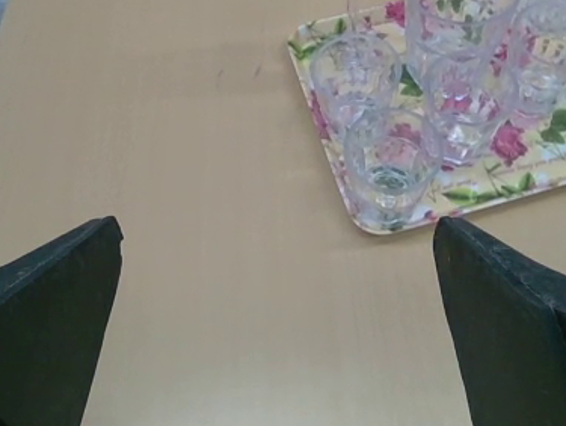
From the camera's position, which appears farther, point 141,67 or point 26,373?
point 141,67

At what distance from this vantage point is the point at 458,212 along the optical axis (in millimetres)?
420

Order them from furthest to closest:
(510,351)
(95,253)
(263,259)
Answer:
1. (263,259)
2. (95,253)
3. (510,351)

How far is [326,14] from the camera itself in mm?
534

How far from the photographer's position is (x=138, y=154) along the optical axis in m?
0.479

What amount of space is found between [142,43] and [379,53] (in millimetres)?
217

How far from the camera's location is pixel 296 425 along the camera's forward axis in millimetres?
374

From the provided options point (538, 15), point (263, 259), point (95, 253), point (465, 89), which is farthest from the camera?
point (538, 15)

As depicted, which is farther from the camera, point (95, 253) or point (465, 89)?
point (465, 89)

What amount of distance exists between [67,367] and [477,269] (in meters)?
0.083

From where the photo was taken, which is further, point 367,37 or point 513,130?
point 367,37

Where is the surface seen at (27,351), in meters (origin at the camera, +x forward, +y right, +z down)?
(0.103, -0.043, 0.023)

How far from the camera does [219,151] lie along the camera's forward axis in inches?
18.60

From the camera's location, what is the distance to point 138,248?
439mm

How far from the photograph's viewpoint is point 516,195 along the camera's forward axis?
0.417 m

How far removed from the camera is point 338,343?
394mm

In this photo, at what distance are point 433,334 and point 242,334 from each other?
126 millimetres

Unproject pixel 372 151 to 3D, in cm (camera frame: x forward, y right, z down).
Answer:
(45.3, 6.9, -4.8)

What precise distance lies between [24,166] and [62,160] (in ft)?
0.103

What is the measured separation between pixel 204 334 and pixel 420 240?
163mm

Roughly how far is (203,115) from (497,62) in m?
0.251

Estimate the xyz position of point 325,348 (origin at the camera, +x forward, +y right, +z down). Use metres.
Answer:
(0.394, 0.028, 0.088)

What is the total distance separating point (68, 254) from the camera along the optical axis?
12.0cm
